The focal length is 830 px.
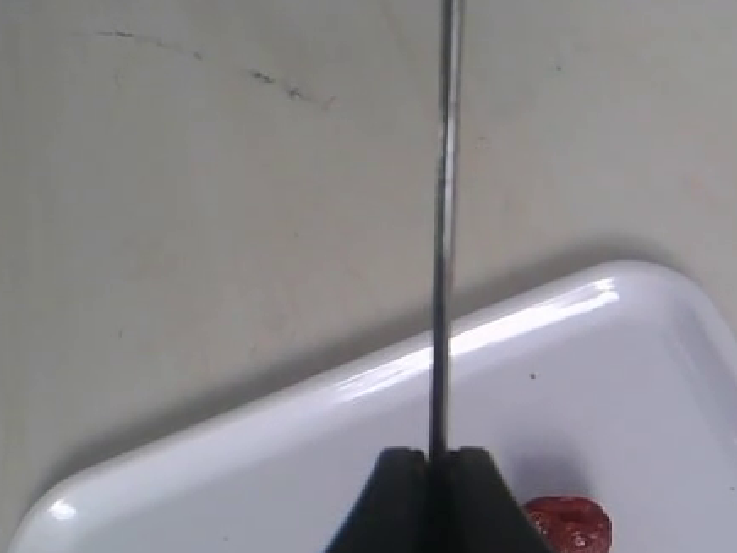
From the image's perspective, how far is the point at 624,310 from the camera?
28.2cm

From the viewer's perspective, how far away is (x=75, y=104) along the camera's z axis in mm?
463

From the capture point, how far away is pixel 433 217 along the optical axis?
0.337 m

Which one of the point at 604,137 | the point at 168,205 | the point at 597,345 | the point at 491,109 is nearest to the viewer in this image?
the point at 597,345

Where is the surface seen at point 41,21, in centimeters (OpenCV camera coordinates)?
(-19.5, -15.3, 52.1)

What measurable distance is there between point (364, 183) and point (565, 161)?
0.284ft

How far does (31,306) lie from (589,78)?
26.5 cm

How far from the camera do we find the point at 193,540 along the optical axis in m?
0.293

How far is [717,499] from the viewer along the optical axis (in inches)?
9.45

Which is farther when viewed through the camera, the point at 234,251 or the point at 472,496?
the point at 234,251

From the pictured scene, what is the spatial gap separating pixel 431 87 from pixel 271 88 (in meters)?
0.085

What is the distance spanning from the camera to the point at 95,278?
383 millimetres

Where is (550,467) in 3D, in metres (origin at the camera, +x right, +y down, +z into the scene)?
(0.058, 0.061, 0.263)

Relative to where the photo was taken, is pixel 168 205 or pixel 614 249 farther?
pixel 168 205

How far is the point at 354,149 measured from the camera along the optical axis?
37.3 cm

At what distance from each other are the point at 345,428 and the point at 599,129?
0.514 ft

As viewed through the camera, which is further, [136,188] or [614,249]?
[136,188]

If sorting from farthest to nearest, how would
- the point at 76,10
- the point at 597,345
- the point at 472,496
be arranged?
1. the point at 76,10
2. the point at 597,345
3. the point at 472,496

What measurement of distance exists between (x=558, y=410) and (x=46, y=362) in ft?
0.720

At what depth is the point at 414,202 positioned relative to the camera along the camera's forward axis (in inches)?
13.56

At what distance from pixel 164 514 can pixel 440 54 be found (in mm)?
231

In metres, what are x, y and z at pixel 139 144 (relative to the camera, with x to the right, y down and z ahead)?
(-0.113, -0.065, 0.426)

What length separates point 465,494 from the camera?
3.92 inches
